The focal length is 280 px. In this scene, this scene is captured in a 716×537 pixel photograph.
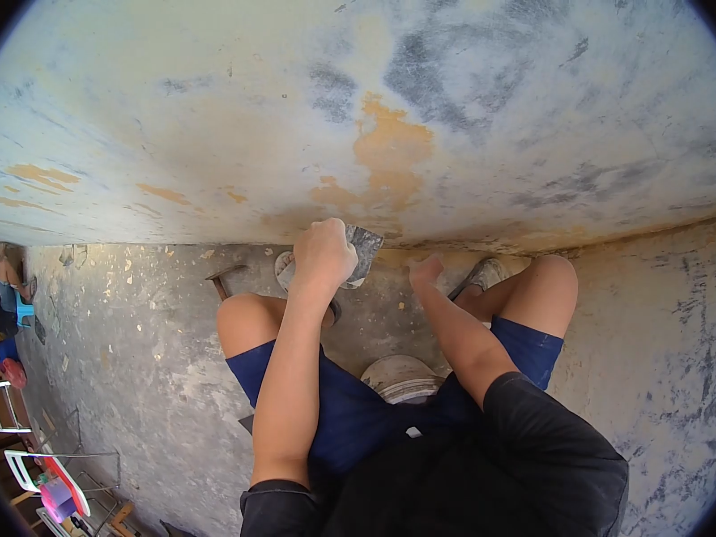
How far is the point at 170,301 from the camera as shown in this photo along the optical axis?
88.0 centimetres

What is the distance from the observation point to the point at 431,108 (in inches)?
6.86

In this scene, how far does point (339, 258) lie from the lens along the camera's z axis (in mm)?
333

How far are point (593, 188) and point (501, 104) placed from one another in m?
0.217

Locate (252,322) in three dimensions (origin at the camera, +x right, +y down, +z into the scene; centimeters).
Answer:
(-14.3, 7.3, 34.9)

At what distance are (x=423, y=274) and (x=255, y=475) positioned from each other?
525mm

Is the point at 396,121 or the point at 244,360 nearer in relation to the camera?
the point at 396,121

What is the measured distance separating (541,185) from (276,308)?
403 mm

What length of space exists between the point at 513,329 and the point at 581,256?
44.9 centimetres

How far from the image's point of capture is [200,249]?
89.5cm

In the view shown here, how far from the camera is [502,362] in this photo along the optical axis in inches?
13.22

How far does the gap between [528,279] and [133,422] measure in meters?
1.635

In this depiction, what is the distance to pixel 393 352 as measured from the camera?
34.44 inches

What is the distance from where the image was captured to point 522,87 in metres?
0.128

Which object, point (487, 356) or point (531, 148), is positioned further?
point (487, 356)

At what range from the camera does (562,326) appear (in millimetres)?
350

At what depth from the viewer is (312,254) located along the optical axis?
0.332 m

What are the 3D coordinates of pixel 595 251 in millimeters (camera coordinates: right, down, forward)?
(637, -47, 534)

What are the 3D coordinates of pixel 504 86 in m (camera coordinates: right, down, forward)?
(0.096, -0.120, 0.133)

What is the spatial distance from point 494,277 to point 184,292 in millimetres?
1097

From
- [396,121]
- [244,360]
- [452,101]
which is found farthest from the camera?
[244,360]

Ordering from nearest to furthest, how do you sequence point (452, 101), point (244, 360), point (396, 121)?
1. point (452, 101)
2. point (396, 121)
3. point (244, 360)
